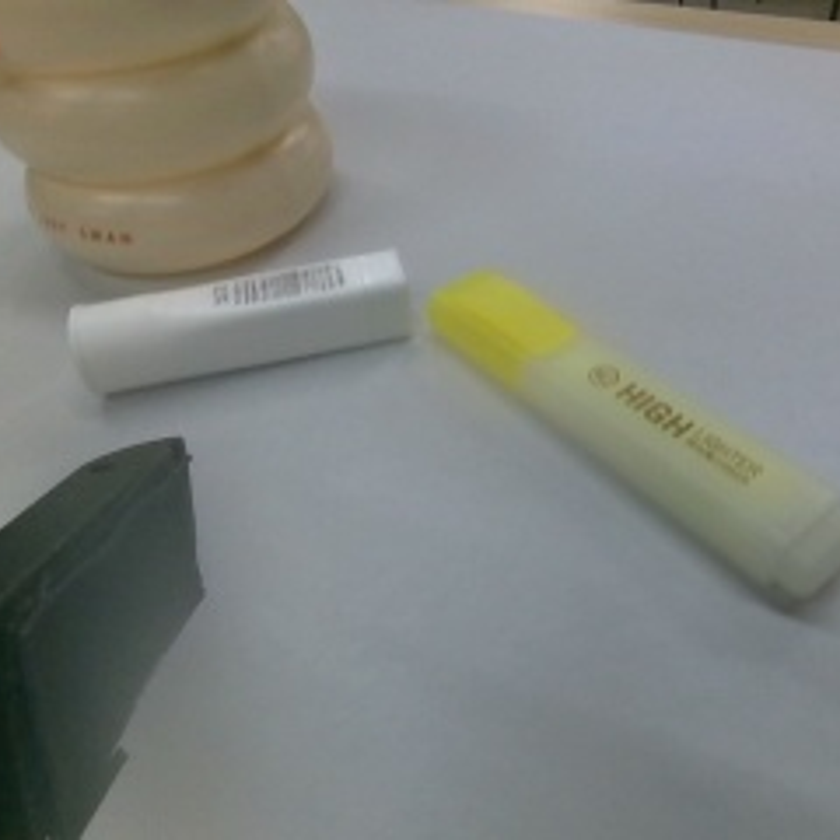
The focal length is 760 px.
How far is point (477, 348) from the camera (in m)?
0.198
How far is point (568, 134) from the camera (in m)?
0.299
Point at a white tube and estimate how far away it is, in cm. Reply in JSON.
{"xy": [236, 316], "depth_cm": 19.7}
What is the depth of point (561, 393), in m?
0.180
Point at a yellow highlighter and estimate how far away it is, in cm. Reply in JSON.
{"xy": [656, 428], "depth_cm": 16.6}
